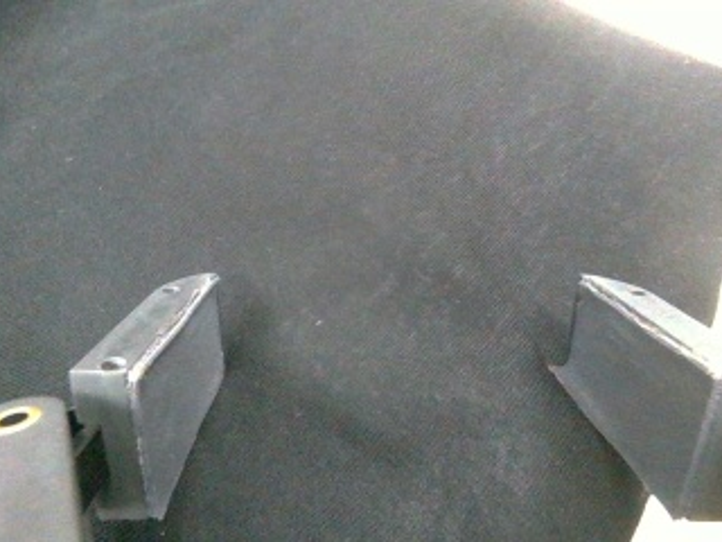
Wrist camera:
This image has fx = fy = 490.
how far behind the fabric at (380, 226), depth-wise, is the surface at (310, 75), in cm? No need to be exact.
4 centimeters
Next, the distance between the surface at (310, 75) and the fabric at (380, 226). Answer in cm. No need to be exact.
7 centimeters
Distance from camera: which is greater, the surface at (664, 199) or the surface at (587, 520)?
The surface at (664, 199)
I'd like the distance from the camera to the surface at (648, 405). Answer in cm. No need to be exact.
8 centimeters
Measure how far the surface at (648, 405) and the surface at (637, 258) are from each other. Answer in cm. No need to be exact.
7 centimeters
